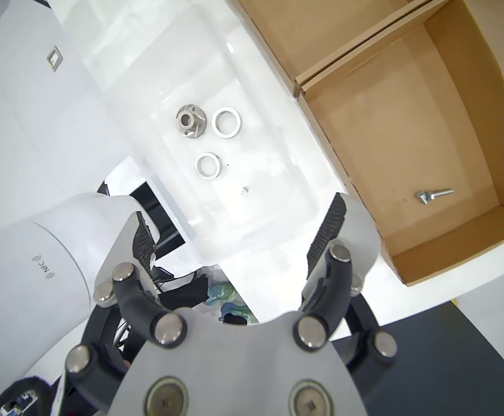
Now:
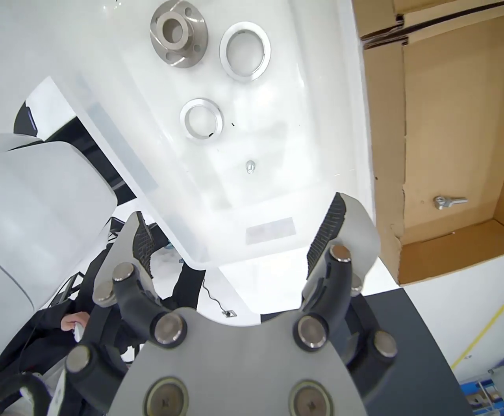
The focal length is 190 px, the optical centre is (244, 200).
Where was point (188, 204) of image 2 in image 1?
[205, 228]
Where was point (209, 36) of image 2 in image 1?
[207, 119]
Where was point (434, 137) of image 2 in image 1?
[382, 143]
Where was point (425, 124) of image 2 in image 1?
[367, 135]
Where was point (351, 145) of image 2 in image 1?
[314, 163]
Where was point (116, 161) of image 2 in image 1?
[154, 188]
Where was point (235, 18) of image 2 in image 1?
[219, 106]
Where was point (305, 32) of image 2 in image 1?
[259, 103]
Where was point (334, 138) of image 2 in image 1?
[299, 161]
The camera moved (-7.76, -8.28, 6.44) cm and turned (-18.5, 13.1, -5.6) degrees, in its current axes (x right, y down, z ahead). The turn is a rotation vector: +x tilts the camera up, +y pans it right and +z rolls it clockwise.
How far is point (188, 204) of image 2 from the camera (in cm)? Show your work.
Same point in image 1: (205, 228)
Lens distortion: small
With the camera's turn undone = (205, 228) rotated by (18.5, -13.1, 5.6) degrees = (156, 159)
Parallax in y = 159 - 204 = -45 px
Pixels from centre = 159 - 200 = -41 px
Depth = (focal length · move down - pixels from centre · move ahead) / parallax = (190 · (-8.28) - (-41) · 6.44) / (-45) = (-1573.2 - (-264.04)) / (-45) = -1309.16 / (-45) = 29.1 cm
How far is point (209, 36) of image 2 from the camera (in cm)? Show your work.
Same point in image 1: (207, 119)
Lens distortion: too large to triangulate
Depth by eye ≈ 17.9 cm
